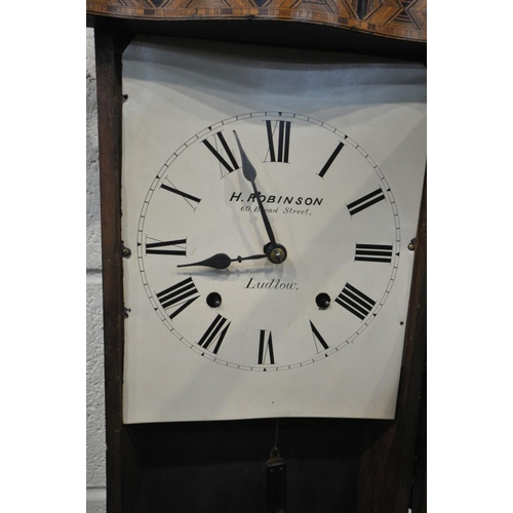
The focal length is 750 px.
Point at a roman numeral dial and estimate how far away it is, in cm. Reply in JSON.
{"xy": [259, 285], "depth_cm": 63.0}
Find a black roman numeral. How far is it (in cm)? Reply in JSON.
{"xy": [219, 155], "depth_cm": 61.1}
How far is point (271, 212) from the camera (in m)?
0.625
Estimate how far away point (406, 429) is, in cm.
66.0
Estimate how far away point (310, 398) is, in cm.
64.7
